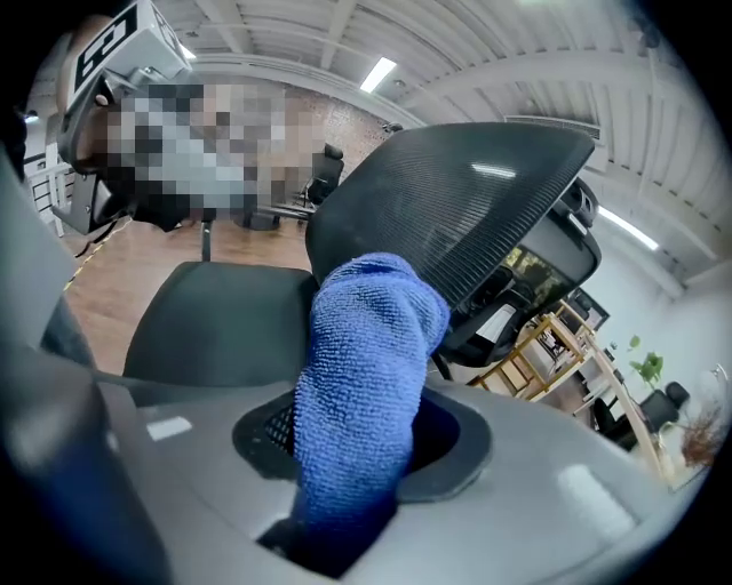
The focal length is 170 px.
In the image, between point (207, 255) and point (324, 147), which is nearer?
point (207, 255)

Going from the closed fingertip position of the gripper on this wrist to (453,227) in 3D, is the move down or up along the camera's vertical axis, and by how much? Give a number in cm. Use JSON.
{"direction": "up", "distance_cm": 11.4}

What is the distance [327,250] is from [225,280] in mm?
318

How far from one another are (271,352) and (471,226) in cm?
38.2

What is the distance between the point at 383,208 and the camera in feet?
0.887

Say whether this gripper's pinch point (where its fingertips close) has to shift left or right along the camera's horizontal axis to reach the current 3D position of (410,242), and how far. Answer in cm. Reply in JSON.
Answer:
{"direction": "right", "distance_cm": 6.3}

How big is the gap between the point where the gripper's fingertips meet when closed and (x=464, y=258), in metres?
0.126

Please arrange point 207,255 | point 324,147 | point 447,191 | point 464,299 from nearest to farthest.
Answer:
point 464,299, point 447,191, point 207,255, point 324,147

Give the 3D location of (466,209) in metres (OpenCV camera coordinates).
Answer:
(0.108, -0.082, 0.154)

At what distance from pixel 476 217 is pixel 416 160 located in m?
0.207

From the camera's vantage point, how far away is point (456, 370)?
1045 millimetres

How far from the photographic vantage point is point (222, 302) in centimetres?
35.6

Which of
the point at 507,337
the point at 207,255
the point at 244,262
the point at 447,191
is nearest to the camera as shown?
the point at 447,191

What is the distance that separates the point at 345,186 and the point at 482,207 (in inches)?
14.63

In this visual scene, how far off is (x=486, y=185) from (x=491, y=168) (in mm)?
32

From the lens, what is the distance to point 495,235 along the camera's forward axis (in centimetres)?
11.9

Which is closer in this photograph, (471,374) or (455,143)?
(455,143)

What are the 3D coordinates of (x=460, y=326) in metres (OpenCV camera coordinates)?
(0.372, 0.144, 0.594)

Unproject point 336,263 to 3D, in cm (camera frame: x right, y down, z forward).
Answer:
(-4.8, -4.8, 32.6)

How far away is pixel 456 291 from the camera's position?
12.7 centimetres

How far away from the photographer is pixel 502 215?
0.120 meters

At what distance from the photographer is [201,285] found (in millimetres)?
365

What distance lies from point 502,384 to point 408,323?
1590mm

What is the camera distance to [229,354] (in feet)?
0.893

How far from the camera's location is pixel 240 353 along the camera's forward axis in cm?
28.5

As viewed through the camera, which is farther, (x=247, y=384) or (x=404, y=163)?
(x=404, y=163)

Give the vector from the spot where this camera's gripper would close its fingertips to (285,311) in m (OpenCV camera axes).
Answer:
(-0.185, 0.005, 0.303)
